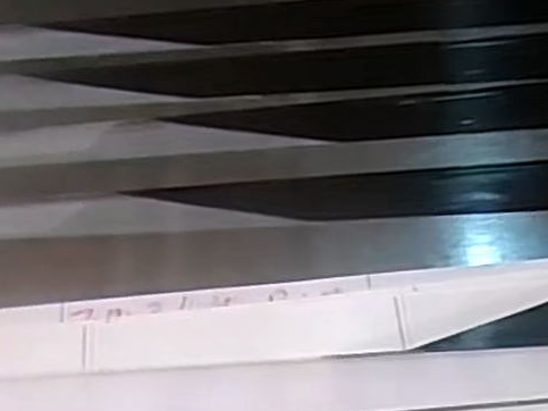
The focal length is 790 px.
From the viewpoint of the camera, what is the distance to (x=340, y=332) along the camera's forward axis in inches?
18.63

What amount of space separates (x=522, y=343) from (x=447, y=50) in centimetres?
21.1

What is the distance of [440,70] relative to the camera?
0.56 meters

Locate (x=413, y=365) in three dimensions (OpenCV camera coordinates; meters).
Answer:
(0.082, 0.094, 0.471)

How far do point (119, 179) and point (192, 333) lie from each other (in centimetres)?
11.3

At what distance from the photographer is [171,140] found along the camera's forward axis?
1.722ft

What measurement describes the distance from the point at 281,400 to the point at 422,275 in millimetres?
114

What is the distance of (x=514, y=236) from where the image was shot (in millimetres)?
508

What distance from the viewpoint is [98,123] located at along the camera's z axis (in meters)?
0.53

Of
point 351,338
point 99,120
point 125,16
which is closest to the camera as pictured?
point 351,338

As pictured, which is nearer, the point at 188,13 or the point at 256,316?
the point at 256,316

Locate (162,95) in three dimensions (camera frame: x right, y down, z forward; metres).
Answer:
(-0.077, -0.076, 0.545)

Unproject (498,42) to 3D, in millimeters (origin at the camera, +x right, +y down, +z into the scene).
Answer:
(160, -117, 576)

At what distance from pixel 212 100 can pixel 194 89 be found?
0.02 metres

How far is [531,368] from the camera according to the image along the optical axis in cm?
47.8

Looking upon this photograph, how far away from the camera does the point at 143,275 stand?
0.48m

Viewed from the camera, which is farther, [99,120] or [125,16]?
[125,16]

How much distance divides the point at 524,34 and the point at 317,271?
24.2 centimetres

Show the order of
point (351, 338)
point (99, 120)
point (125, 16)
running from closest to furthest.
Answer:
point (351, 338) → point (99, 120) → point (125, 16)

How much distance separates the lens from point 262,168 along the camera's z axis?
52.2 centimetres

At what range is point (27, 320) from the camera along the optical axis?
0.46 meters

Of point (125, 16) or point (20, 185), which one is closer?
point (20, 185)

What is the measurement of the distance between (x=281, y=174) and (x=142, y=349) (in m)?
0.15
